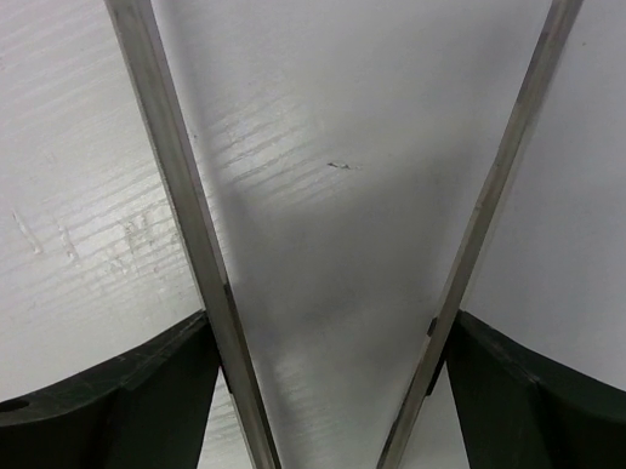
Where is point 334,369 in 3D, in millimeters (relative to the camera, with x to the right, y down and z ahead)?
(7, 44, 154)

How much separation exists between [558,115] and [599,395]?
0.296 ft

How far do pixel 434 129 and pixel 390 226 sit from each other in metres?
0.031

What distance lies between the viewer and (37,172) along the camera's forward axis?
5.80 inches

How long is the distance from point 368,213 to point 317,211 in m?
0.015

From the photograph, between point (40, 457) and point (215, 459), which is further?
point (215, 459)

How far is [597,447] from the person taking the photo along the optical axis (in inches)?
2.30

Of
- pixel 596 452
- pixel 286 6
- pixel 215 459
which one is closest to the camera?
pixel 596 452

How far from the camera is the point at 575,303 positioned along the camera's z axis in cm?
14.6

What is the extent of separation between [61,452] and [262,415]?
97 mm

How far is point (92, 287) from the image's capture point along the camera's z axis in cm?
15.3

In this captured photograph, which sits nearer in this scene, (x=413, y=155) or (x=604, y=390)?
(x=604, y=390)

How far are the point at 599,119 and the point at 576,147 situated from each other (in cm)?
1.0

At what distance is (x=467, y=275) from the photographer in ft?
0.480

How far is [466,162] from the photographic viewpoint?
0.140 meters

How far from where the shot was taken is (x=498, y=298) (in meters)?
0.147

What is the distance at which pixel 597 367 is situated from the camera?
0.150 metres

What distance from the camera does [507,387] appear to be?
0.299ft

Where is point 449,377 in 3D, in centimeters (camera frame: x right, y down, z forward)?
(4.1, 4.3, 14.0)

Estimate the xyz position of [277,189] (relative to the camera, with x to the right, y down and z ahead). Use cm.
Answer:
(-1.1, -1.3, 14.5)

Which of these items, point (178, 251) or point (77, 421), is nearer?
point (77, 421)

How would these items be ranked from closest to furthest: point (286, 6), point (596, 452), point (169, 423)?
point (596, 452) < point (169, 423) < point (286, 6)

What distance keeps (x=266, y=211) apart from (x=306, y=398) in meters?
0.063
